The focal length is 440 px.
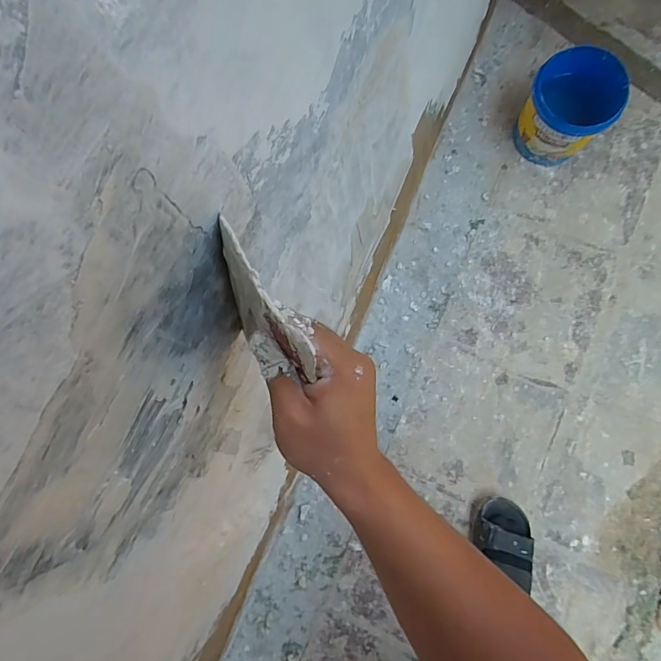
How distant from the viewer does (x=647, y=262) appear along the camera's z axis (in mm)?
921

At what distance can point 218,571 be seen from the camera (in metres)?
0.577

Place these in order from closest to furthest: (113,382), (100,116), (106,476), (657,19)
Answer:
(100,116) → (113,382) → (106,476) → (657,19)

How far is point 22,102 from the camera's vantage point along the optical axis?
134mm

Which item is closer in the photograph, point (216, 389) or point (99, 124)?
point (99, 124)

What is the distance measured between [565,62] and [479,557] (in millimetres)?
915

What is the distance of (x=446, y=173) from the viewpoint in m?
0.980

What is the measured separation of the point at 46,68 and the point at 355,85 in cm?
30.1

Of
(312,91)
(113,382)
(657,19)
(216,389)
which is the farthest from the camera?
(657,19)

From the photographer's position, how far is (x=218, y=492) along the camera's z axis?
471 mm

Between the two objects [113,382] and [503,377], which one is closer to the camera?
[113,382]

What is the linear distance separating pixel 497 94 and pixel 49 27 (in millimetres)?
1083

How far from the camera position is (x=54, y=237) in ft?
0.531

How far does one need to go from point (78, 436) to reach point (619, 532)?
1.012 meters

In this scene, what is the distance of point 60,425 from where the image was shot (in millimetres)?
205

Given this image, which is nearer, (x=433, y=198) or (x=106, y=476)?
(x=106, y=476)

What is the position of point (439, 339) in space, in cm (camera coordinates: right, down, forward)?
(23.3, 2.0, 93.8)

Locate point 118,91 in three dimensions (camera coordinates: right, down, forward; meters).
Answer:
(-0.079, -0.089, 0.163)

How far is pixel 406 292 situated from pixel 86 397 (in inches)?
31.71

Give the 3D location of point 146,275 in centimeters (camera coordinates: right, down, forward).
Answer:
(-9.3, -2.8, 22.1)

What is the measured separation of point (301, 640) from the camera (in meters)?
0.904

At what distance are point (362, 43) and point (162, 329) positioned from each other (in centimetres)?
28.9

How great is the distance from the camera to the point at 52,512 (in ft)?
0.742
